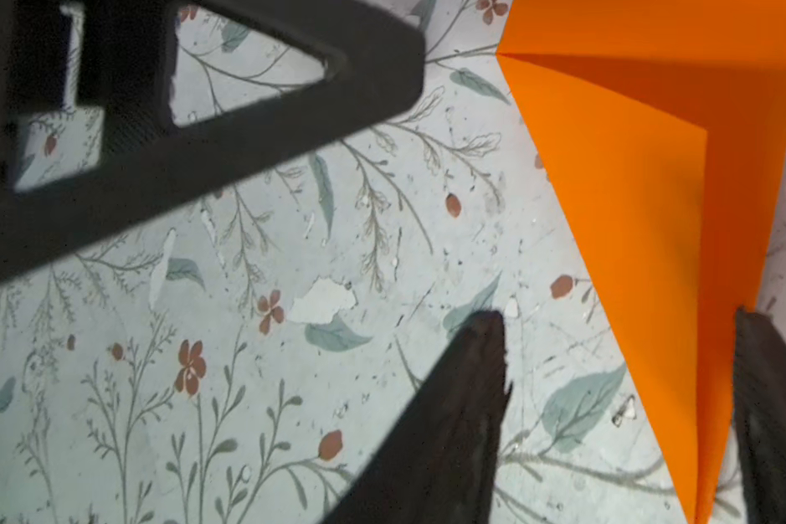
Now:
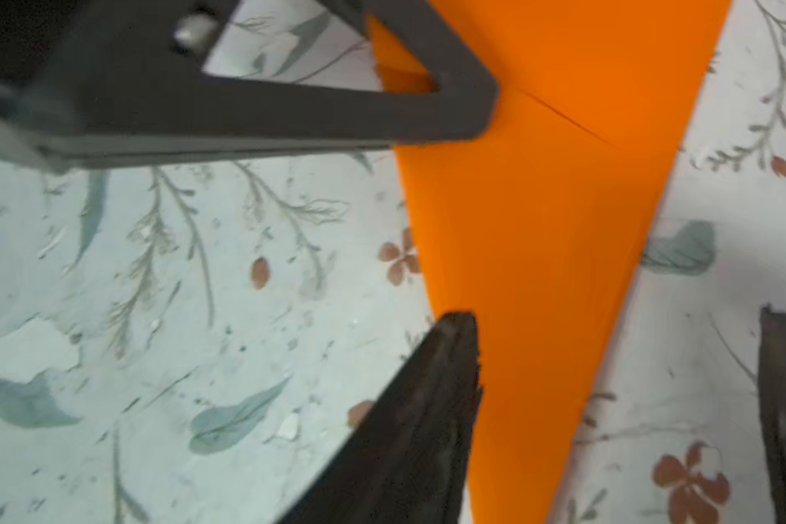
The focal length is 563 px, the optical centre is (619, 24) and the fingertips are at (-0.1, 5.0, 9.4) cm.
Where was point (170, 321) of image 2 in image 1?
[403, 257]
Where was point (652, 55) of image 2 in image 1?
out of view
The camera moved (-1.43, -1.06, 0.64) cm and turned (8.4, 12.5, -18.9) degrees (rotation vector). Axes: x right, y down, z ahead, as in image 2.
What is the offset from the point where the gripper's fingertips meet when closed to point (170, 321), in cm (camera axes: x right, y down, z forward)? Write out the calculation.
Same point in image 1: (403, 257)
Lens distortion: small
With the camera's turn undone = (403, 257) rotated by (-8.4, -12.5, 18.9) degrees = (128, 275)
Disparity in y = 275 - 321 = -46 px
Pixels from centre = 275 - 24 = 251 px
Depth = (focal length * move down - pixels from centre * move ahead) / disparity = (563 * (-1.06) - 251 * 0.64) / (-46) = (-596.78 - 160.64) / (-46) = -757.42 / (-46) = 16.5 cm
Right of the camera ≈ -13.2 cm
Down from the camera ≈ 8.2 cm
Offset = (right, down, depth) - fingertips = (-13.2, 8.2, 16.5) - (-0.1, 5.0, 9.4) = (-13.1, 3.2, 7.1) cm
Between the fingers? no
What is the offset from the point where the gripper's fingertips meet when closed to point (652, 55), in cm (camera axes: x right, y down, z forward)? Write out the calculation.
Same point in image 1: out of view, so can't triangulate
Depth by eye ≈ 17.8 cm
Right of the camera = (x - centre x) * depth / focal length = (652 - 619) * 17.8 / 563 = 1.0 cm
Down from the camera = (y - centre y) * depth / focal length = (55 - 24) * 17.8 / 563 = 1.0 cm
Offset = (right, down, depth) - fingertips = (1.0, 1.0, 17.8) - (-0.1, 5.0, 9.4) = (1.1, -4.0, 8.4) cm
Between the fingers? no
